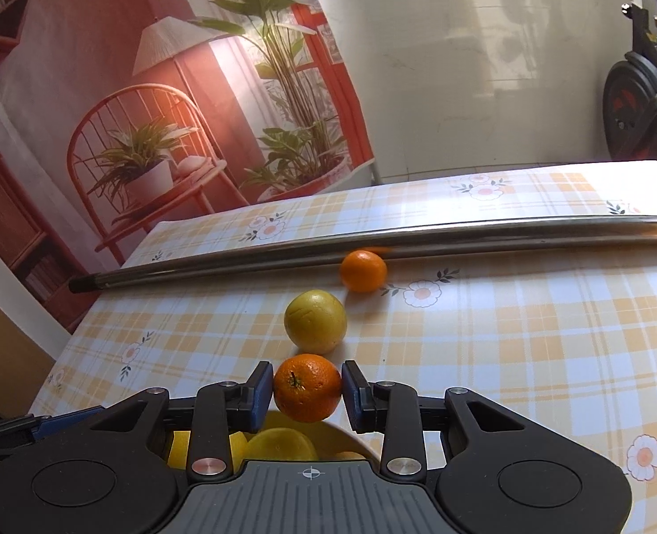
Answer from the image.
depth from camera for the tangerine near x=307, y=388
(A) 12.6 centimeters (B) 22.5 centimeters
(A)
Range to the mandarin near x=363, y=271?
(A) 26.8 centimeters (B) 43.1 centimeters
(A)
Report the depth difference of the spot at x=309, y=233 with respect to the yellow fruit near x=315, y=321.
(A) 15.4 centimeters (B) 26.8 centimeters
(A)
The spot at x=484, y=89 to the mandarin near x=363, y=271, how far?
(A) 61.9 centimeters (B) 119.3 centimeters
(B)
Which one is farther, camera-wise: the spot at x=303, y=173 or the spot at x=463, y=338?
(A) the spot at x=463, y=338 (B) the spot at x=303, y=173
(B)
